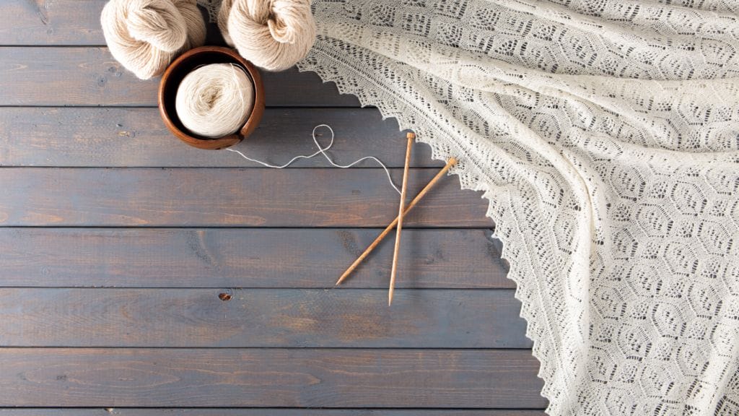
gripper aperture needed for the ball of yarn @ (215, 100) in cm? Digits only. 10.8
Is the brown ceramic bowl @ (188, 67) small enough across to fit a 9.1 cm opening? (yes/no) No
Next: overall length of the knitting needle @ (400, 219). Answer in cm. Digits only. 25.3
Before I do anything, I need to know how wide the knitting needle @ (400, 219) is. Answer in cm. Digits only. 0.7
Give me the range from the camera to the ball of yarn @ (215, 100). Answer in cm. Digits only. 108.0
